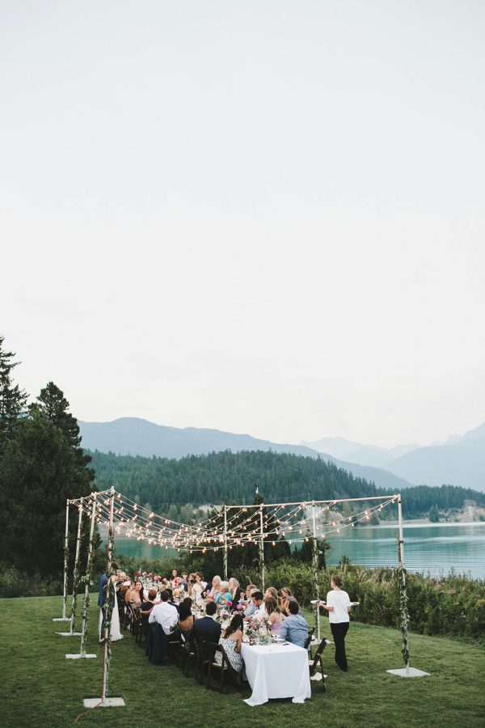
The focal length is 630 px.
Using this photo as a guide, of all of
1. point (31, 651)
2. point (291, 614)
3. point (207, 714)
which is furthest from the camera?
point (31, 651)

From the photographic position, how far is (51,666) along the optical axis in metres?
11.8

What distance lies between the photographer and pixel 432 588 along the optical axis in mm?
17828

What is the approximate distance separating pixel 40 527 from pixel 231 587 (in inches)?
702

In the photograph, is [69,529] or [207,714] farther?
[69,529]

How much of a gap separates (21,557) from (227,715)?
2532 cm

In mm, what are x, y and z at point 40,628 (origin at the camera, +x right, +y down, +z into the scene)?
(-5426, 7072, 16812)

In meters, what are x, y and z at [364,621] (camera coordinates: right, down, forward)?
(3.62, 7.61, 18.55)

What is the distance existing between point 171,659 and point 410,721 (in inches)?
225

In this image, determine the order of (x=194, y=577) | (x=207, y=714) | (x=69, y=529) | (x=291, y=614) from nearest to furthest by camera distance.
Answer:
1. (x=207, y=714)
2. (x=291, y=614)
3. (x=194, y=577)
4. (x=69, y=529)

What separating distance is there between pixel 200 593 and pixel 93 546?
4042 mm

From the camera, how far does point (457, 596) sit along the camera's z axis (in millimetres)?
16688

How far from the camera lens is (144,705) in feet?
30.3

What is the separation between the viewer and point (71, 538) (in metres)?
27.4

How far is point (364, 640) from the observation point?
15.0m

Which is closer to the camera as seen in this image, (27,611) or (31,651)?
(31,651)

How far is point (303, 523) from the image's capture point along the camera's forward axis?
60.1ft

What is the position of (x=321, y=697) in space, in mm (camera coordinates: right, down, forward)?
(1225, 5182, 9750)

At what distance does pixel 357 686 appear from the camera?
10.5m

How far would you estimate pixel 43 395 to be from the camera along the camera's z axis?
40.0 meters

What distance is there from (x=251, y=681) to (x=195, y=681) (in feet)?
5.10

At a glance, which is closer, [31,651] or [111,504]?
[111,504]

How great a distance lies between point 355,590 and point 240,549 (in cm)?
979
